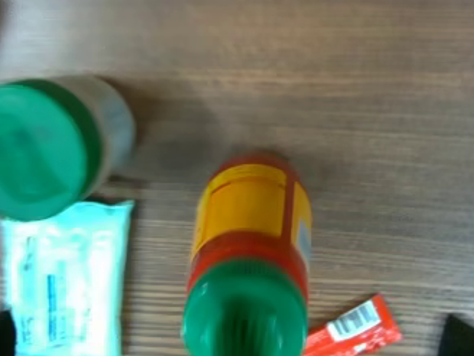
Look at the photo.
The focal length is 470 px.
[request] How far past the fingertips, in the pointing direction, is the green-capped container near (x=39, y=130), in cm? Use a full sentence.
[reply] Counting only the direction the gripper points, the green-capped container near (x=39, y=130) is ahead of the jaw tips by 12.7 cm.
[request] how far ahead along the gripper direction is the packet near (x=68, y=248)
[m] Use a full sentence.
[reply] The remaining forward travel before the fingers are even with the packet near (x=68, y=248) is 0.173 m.
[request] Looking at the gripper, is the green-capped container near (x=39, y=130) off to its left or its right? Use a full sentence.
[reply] Relative to the gripper, the green-capped container near (x=39, y=130) is on the left.
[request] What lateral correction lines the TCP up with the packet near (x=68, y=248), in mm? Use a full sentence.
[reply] The lateral move that lines the hand up with the packet near (x=68, y=248) is 101 mm left.
